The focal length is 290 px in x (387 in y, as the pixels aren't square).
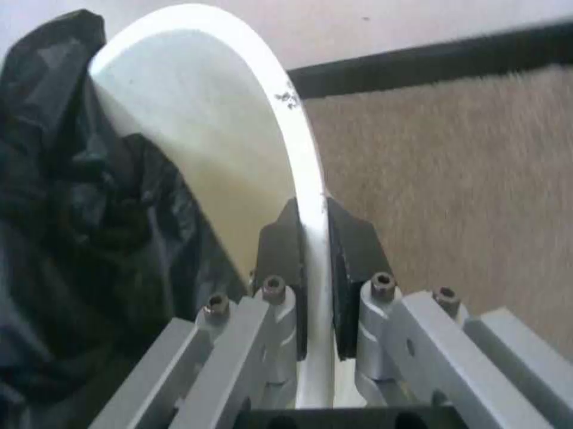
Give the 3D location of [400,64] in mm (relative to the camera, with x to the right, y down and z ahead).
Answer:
(164, -165, 423)

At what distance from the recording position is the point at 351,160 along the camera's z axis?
0.43 meters

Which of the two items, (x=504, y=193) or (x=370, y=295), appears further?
(x=504, y=193)

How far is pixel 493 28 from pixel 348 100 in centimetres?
18.8

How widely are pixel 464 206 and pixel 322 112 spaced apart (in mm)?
226

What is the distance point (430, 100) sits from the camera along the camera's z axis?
40.7 centimetres

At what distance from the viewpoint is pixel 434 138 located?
39.6 cm

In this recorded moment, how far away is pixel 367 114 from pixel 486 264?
0.22m

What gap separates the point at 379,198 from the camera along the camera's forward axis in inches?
15.95

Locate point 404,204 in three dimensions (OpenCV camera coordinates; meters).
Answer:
(0.157, -0.010, 0.392)

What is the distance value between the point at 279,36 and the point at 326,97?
0.354ft

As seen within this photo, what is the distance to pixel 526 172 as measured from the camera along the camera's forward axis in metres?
0.35

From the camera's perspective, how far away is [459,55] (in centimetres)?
39.5

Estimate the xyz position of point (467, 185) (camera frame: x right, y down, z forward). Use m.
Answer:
(0.229, -0.028, 0.370)

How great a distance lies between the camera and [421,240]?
375 mm

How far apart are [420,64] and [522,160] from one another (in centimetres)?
16.1

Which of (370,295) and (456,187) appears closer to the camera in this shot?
(370,295)

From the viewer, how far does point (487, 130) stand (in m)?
0.37

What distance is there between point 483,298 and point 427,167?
0.458ft

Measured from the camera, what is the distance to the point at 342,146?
44.0cm
